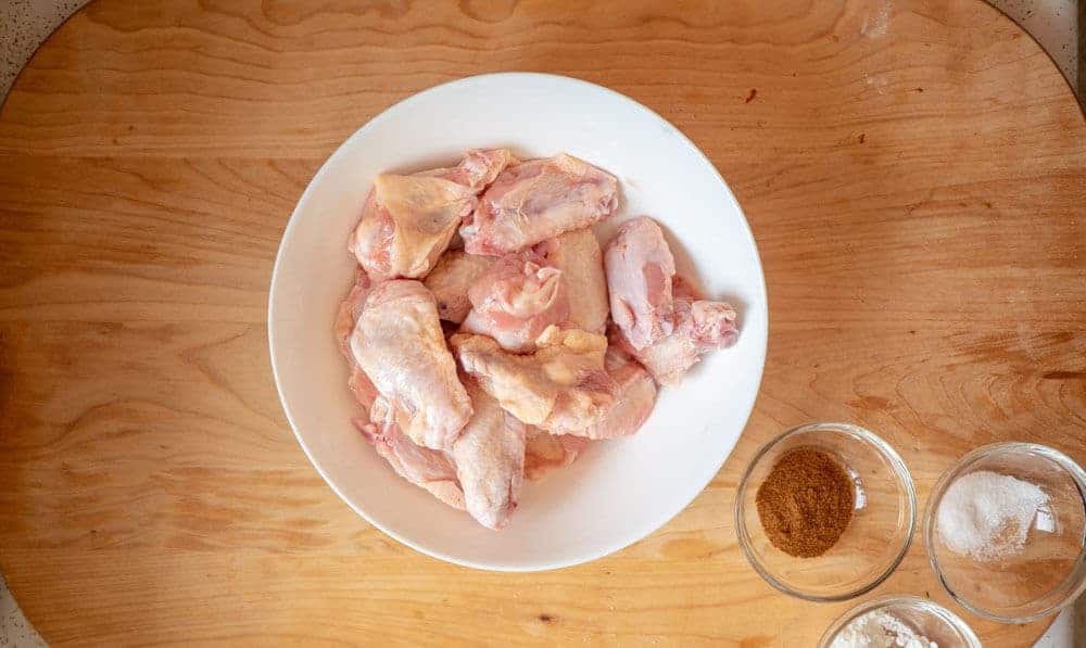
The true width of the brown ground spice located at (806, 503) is 2.0 inches.
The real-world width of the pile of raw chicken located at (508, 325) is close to 6.6 inches.
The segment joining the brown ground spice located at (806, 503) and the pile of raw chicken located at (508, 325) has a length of 7.3 inches.
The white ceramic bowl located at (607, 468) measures 9.4 inches across.
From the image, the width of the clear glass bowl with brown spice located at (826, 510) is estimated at 3.7 inches.
